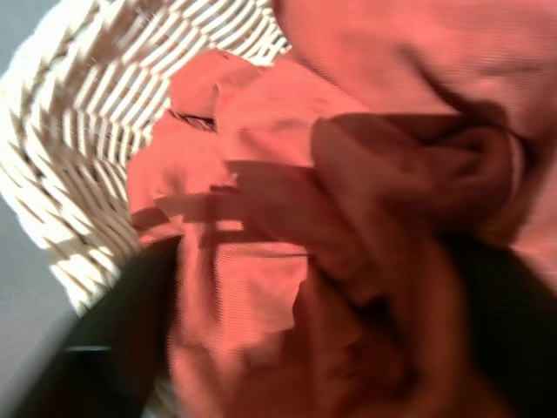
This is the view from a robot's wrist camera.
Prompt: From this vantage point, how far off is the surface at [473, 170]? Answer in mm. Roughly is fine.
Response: ~90mm

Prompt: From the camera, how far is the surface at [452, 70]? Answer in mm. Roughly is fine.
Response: ~87mm

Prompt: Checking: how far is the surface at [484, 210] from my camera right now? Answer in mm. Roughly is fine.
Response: ~91mm

